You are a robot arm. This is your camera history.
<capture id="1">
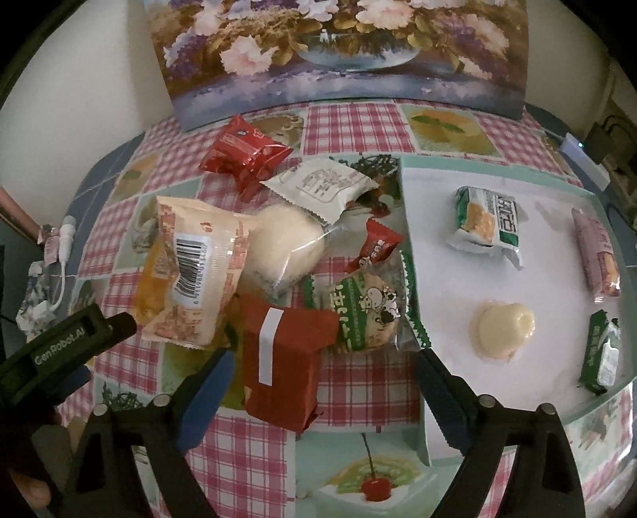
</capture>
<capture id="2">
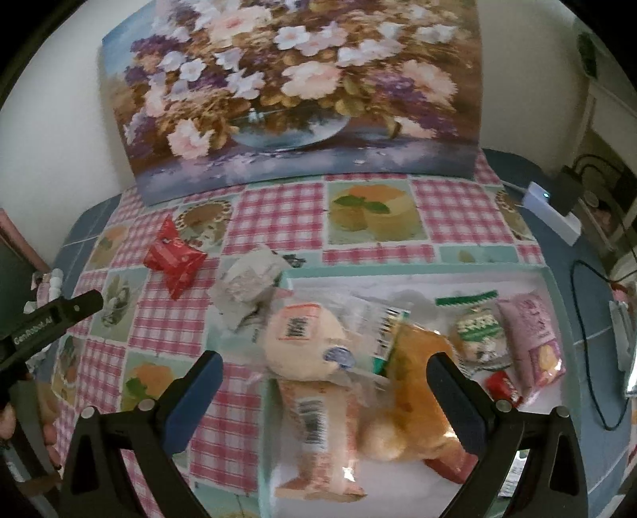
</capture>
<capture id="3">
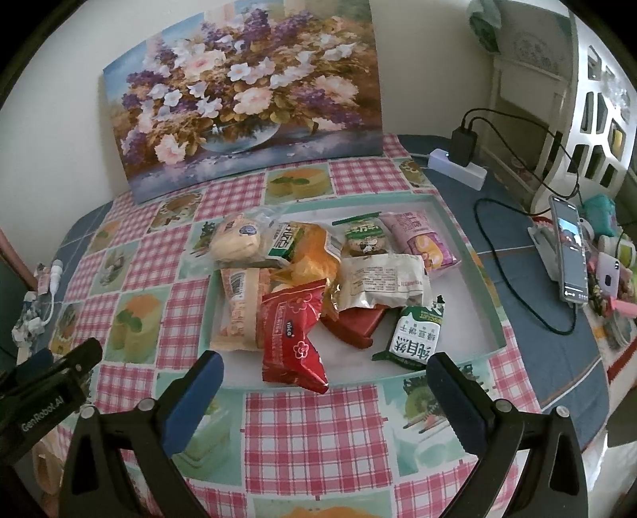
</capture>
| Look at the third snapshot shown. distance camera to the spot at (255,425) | 18.8 cm |
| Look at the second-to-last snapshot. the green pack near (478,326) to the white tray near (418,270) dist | 7.6 cm |
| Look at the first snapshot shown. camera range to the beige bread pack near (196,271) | 11.7 cm |
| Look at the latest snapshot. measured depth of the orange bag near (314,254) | 21.8 cm |
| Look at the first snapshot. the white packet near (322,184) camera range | 16.9 cm |
